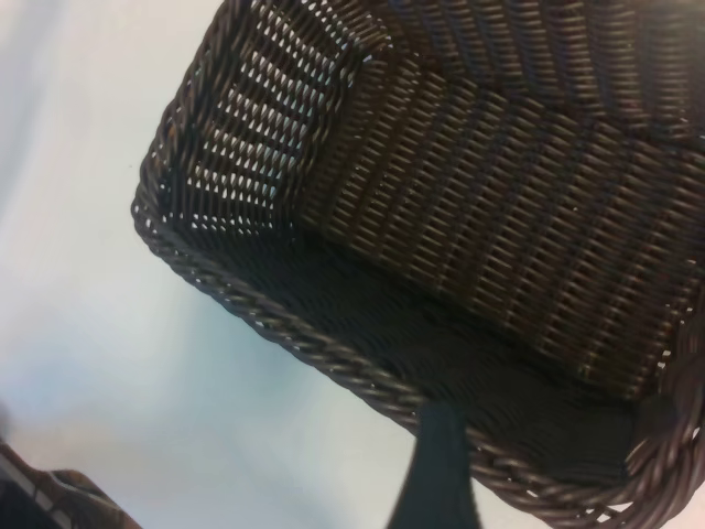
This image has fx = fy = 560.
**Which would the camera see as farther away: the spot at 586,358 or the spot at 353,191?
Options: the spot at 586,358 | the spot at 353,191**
the spot at 353,191

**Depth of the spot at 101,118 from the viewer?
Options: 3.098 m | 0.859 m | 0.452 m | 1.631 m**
0.452 m

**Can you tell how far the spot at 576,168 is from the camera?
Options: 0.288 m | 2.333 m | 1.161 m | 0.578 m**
0.288 m

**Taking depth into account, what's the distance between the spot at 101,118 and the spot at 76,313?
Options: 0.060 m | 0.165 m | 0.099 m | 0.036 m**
0.165 m

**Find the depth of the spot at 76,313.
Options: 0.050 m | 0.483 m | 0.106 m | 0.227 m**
0.483 m

